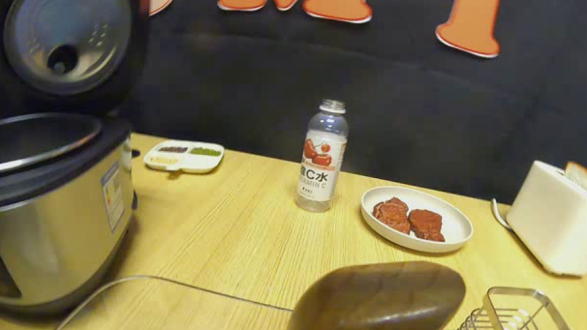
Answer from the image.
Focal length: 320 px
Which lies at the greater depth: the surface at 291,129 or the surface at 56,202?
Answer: surface at 291,129
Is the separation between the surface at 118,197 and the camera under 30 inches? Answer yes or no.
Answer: Yes
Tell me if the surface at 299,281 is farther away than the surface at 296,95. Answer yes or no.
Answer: No
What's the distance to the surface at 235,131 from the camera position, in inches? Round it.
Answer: 30
